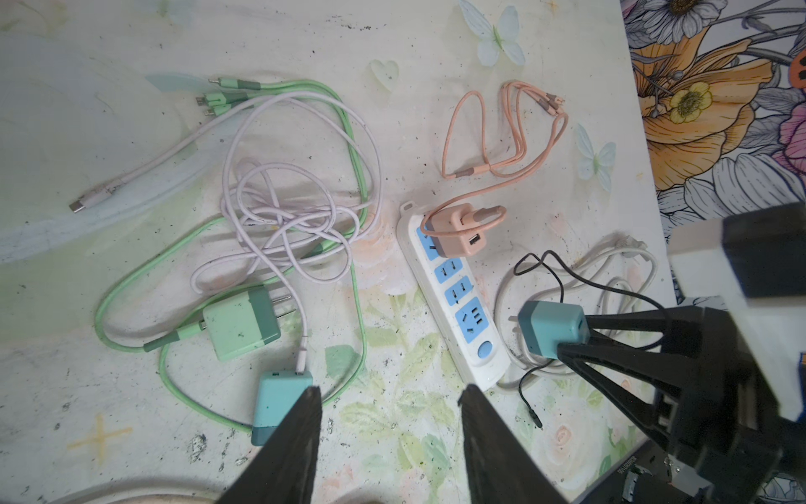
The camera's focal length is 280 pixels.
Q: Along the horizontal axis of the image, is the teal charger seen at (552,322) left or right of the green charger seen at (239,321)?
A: Right
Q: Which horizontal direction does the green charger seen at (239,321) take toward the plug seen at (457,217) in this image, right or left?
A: Right
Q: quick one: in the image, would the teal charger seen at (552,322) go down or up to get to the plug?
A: Up
